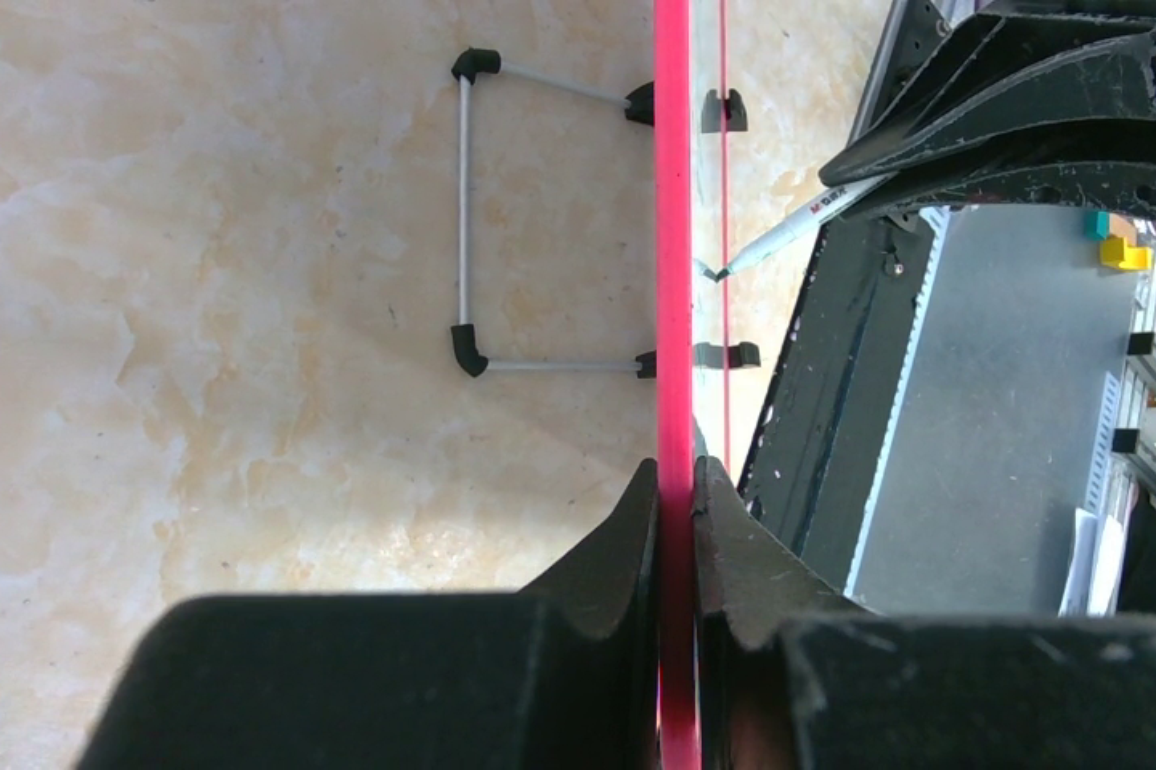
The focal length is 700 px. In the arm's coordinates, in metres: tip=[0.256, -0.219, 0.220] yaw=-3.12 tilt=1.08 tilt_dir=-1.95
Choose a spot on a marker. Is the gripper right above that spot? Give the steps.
Marker: at (837, 199)
Spot straight below the gripper: (419, 456)
Error right in the picture: about 0.113 m
Error up in the picture: about 0.100 m
Picture right, in the arm's axes = (cos(yaw), sin(yaw)) = (cos(-3.12), sin(-3.12)) = (-1.000, -0.022)
Picture up, in the arm's axes = (-sin(yaw), cos(yaw)) = (0.022, -1.000)
Move = error right * picture right + error up * picture up = 0.113 * (-1.000, -0.022) + 0.100 * (0.022, -1.000) = (-0.111, -0.102) m
Goal = tip + move = (0.256, -0.219) + (-0.111, -0.102) = (0.145, -0.321) m
Length of the move = sqrt((-0.111)^2 + (-0.102)^2) = 0.151 m
Lined up (within 0.02 m)? 0.151 >= 0.02, so no
